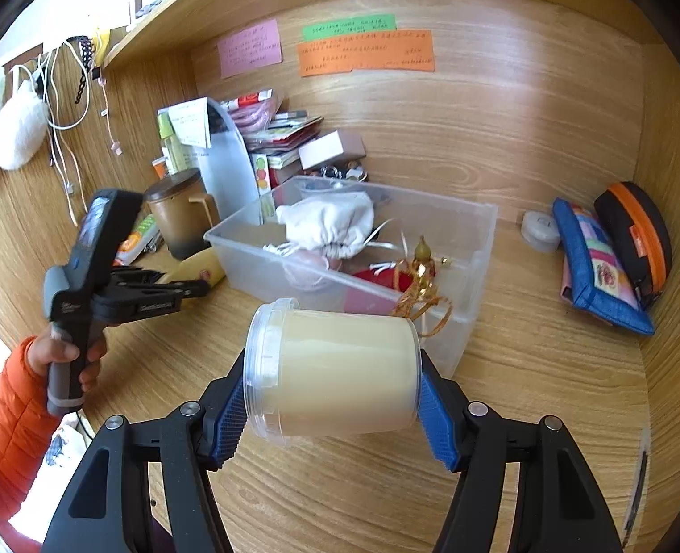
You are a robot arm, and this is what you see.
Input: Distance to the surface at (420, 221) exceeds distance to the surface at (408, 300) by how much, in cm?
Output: By about 13.4 cm.
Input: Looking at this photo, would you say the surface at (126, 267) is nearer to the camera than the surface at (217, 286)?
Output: Yes.
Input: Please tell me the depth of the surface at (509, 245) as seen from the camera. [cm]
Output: Roughly 31.5 cm from the viewpoint.
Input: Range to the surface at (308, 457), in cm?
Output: Somewhere near 15.7 cm.
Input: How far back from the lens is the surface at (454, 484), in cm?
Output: Close to 12.9 cm.
